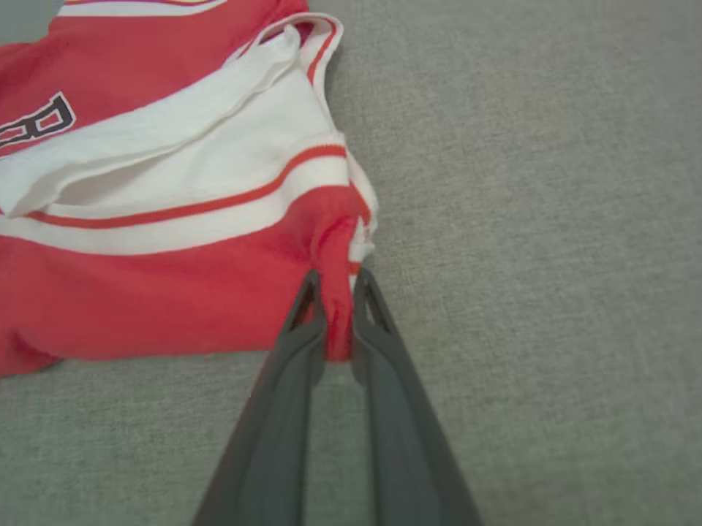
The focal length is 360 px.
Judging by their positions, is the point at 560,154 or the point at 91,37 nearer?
the point at 560,154

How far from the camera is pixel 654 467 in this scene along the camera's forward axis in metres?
0.107

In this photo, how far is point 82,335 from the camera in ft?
0.409

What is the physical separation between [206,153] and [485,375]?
0.129 meters

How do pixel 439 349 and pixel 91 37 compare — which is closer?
pixel 439 349

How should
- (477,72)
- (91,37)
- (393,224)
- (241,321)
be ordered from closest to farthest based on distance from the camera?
(241,321)
(393,224)
(477,72)
(91,37)

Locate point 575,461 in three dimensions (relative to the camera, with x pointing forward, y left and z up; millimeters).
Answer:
(110, -70, -62)

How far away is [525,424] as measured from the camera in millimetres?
114

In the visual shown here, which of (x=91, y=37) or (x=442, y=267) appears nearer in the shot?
(x=442, y=267)

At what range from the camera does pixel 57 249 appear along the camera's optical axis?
0.129 m

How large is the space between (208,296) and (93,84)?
149 millimetres

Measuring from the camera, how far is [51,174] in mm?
122

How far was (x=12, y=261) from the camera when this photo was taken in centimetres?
13.2

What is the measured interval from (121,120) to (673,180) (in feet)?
0.733

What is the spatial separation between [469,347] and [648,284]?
0.068 meters

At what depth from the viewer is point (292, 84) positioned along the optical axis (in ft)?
0.475

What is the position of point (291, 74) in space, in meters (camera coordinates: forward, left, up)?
(0.147, 0.025, 0.079)

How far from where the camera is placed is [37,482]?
121 millimetres

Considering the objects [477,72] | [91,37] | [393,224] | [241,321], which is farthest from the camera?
[91,37]

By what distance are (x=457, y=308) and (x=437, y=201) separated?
0.144 feet

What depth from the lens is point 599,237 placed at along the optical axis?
133 mm

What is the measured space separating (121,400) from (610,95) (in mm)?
237

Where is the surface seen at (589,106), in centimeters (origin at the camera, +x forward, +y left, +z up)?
(15.4, -10.4, 6.9)
